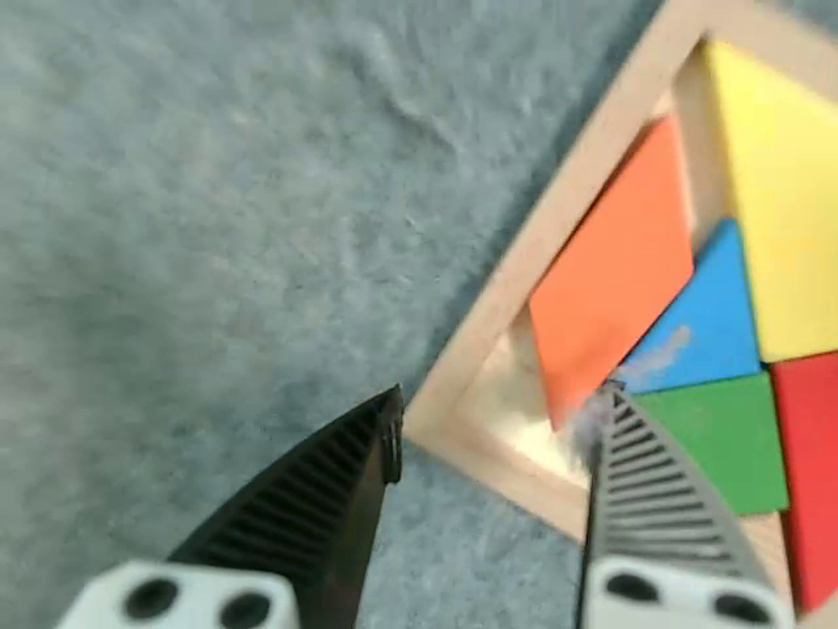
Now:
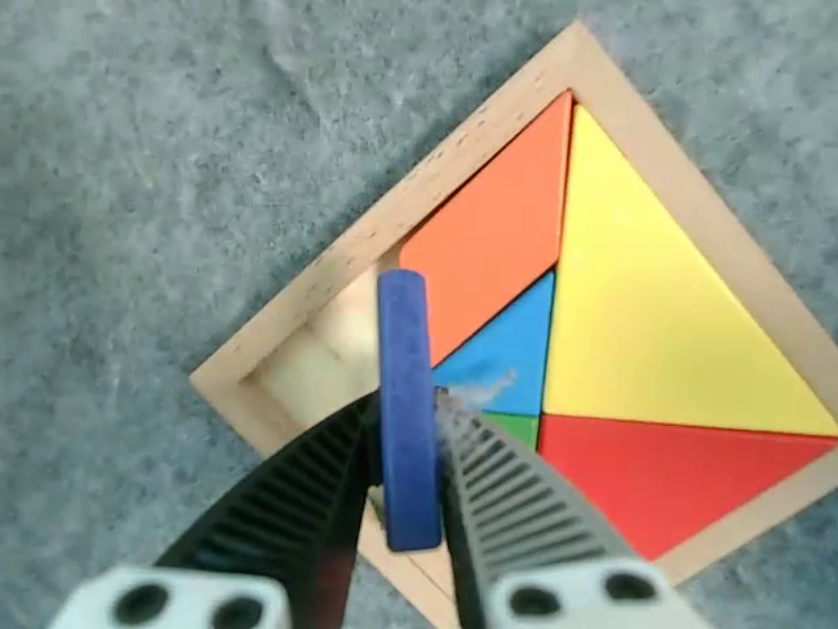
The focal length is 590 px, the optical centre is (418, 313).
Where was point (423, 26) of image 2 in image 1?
[531, 29]
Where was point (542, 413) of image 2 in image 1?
[766, 365]
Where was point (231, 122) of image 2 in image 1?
[371, 179]
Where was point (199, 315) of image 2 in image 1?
[387, 364]
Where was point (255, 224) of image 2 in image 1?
[418, 265]
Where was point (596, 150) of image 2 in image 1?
[750, 83]
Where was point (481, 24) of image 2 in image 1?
[588, 5]
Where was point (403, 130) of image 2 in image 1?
[538, 130]
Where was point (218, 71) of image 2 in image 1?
[348, 138]
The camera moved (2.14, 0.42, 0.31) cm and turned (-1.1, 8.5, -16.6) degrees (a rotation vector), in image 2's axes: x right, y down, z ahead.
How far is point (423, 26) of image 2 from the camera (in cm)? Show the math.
Same point in image 1: (531, 29)
Lens distortion: small
Corrected for the turn = (531, 29) rotated by (1.1, -8.5, 16.6) degrees = (520, 54)
Parallax in x = 520 - 423 = 97 px
Pixels from centre = 520 - 418 = 102 px
Depth = (focal length · move right - pixels from centre · move ahead) / parallax = (590 · 2.14 - 102 · 0.31) / 97 = (1262.6 - 31.62) / 97 = 1230.98 / 97 = 12.7 cm
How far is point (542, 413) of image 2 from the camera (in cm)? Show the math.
Same point in image 1: (766, 365)
Lens distortion: small
Corrected for the turn = (766, 365) rotated by (1.1, -8.5, 16.6) degrees = (632, 429)
Parallax in x = 632 - 542 = 90 px
Pixels from centre = 632 - 418 = 214 px
Depth = (focal length · move right - pixels from centre · move ahead) / parallax = (590 · 2.14 - 214 · 0.31) / 90 = (1262.6 - 66.34) / 90 = 1196.26 / 90 = 13.3 cm
